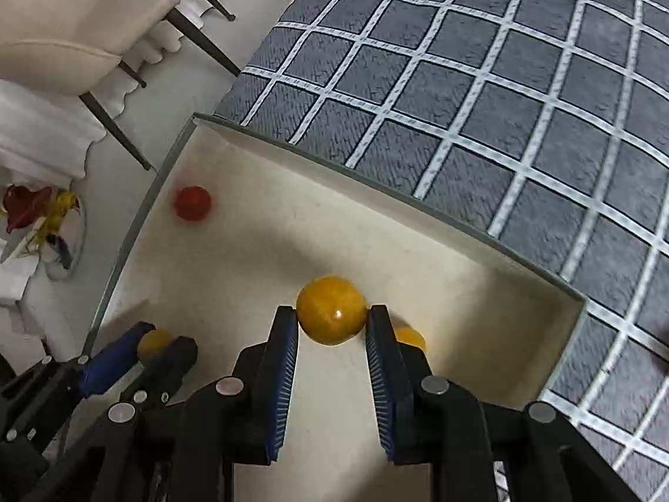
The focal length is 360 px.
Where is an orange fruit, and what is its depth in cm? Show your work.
Pixel: (330, 304)
Endpoints: (309, 282), (352, 336)
Span in pixels = √((352 - 309)² + (336 - 282)²) = 69 px
Actual span ≈ 2.3 cm
Depth = focal length · actual span / span in pixels = 360 · 2.3 / 69 = 12.0 cm
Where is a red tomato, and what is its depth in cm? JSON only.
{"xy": [193, 201], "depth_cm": 19.2}
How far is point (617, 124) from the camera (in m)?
0.131
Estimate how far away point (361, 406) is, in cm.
14.6
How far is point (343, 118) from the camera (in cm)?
19.0
